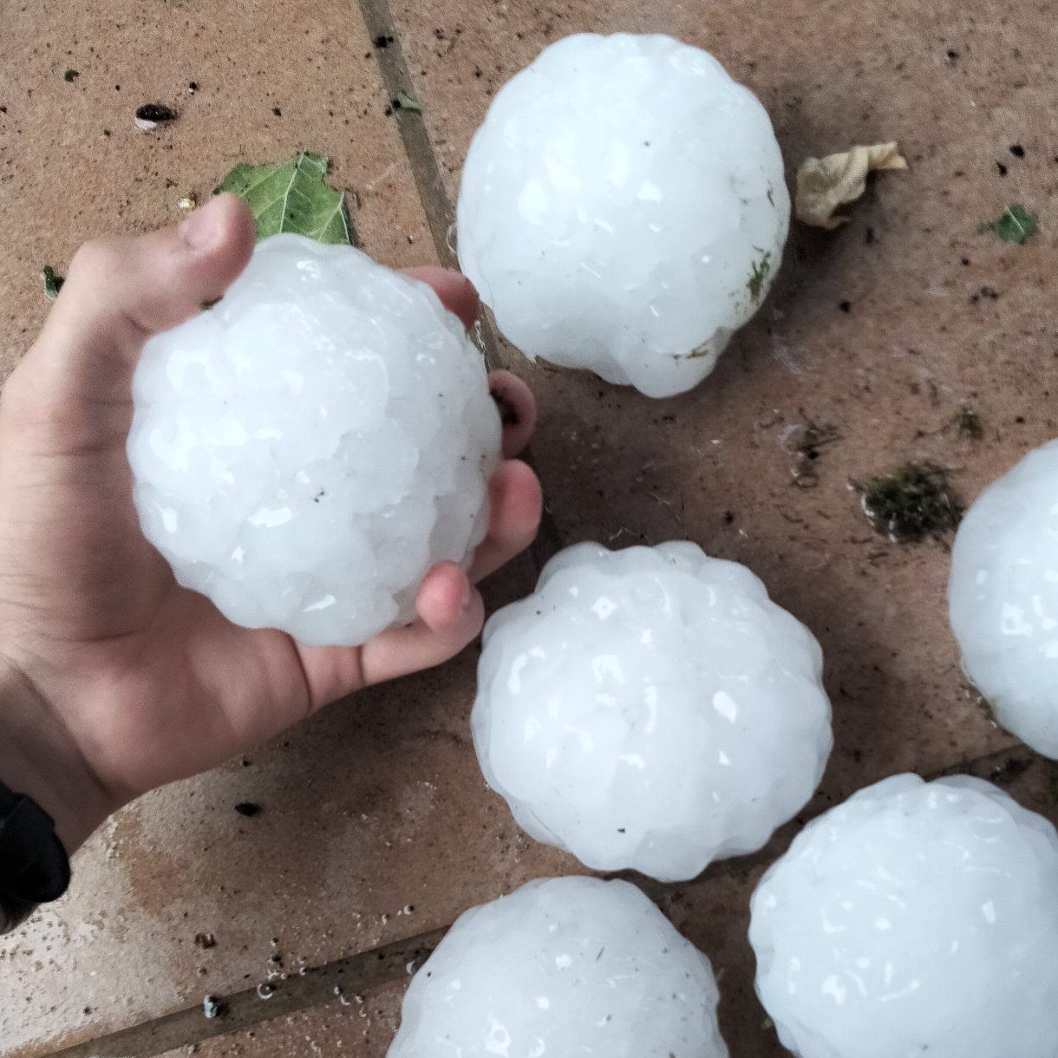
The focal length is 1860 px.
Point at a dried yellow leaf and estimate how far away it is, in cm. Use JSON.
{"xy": [840, 181], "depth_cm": 46.5}
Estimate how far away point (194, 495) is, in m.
0.393
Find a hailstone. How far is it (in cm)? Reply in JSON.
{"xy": [315, 444], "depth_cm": 38.7}
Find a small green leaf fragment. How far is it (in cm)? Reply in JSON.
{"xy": [291, 197], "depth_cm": 48.4}
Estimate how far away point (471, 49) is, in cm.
47.9
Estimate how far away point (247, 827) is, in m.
0.482
